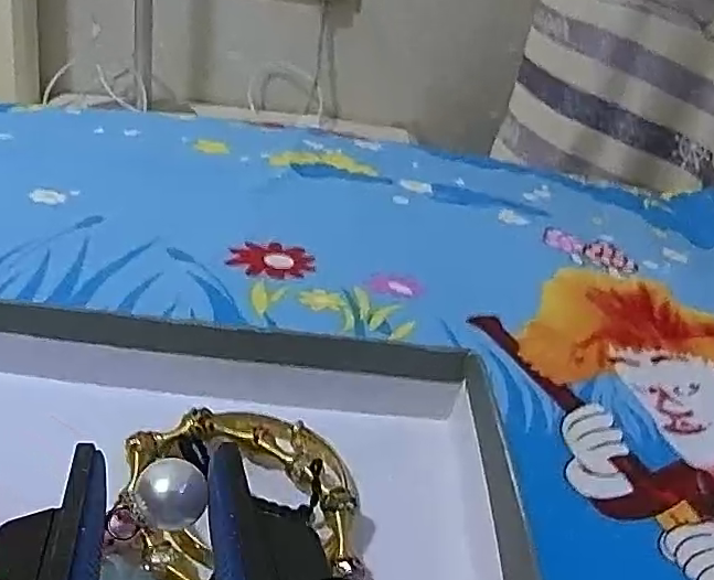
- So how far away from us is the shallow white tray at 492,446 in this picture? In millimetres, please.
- 204 millimetres.
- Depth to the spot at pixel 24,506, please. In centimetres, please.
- 17.3 centimetres.
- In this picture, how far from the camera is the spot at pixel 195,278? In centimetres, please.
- 29.3 centimetres.
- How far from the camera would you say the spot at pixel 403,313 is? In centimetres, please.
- 30.2 centimetres.
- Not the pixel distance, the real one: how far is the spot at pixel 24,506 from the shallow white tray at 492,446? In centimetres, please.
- 14.2 centimetres.
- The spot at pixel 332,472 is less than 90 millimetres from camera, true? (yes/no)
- No.
